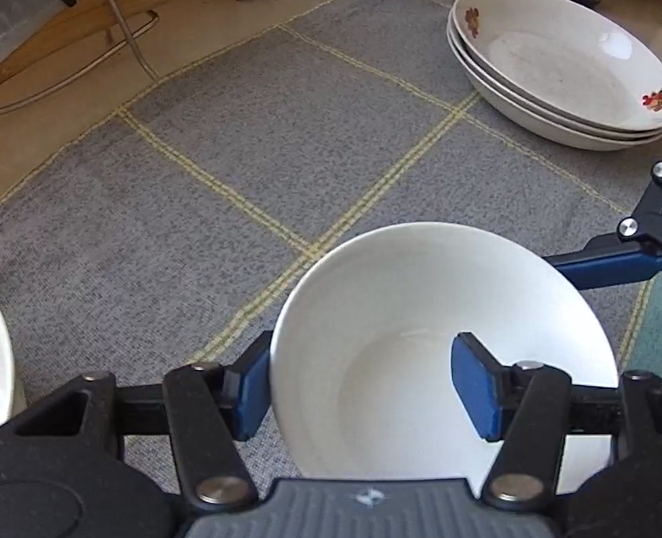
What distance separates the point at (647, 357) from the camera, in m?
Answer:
around 0.217 metres
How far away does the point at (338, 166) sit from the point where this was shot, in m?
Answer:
around 0.275 metres
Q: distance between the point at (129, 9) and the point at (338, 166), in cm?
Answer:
around 16.6 centimetres
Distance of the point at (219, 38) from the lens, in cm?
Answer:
around 34.4 centimetres
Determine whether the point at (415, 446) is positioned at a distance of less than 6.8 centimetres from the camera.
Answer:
no
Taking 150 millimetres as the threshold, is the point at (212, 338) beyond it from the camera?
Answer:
yes
